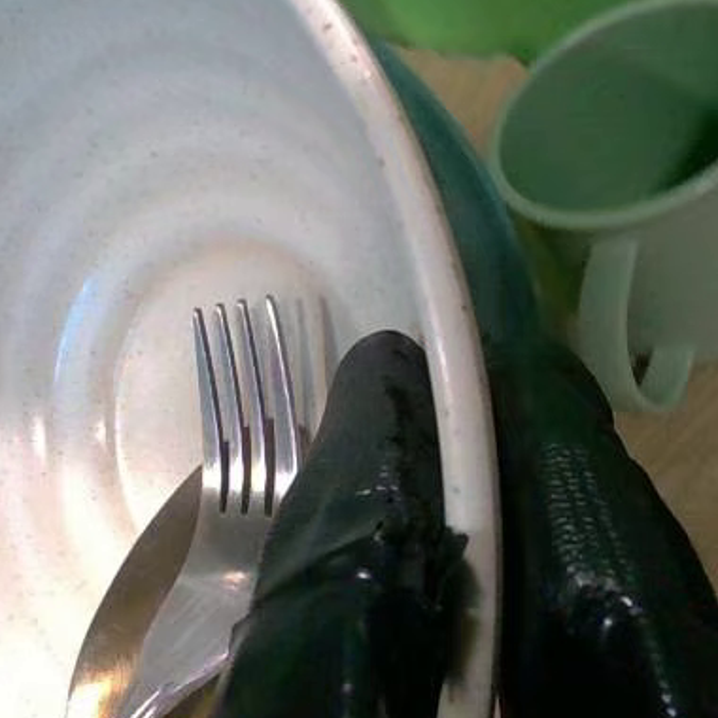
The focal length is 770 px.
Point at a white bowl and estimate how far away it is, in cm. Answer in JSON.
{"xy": [85, 110], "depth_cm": 14.4}
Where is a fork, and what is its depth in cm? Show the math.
Location: (248, 446)
Endpoints: (176, 704), (266, 298)
Apparent size = sqrt((266 - 176)**2 + (704 - 298)**2) = 416 px
True size ~ 6.6 cm
Distance = focal length * true size / apparent size = 770 * 6.6 / 416 = 12.2 cm
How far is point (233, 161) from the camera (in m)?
0.135
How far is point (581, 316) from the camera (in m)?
0.205
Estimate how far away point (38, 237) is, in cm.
15.9
